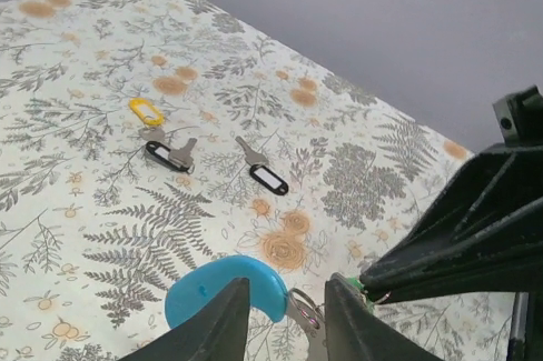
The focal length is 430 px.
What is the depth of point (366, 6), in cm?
65.4
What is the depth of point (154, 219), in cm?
38.3
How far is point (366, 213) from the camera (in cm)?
48.1
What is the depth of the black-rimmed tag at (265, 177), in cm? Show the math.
Physical size ≈ 4.7 cm
Opposite edges: (252, 166), (286, 193)
Apparent size = sqrt((286 - 252)^2 + (193 - 166)^2) = 43 px
Distance from the camera = focal length * physical size / apparent size = 430 * 4.7 / 43 = 47.0 cm
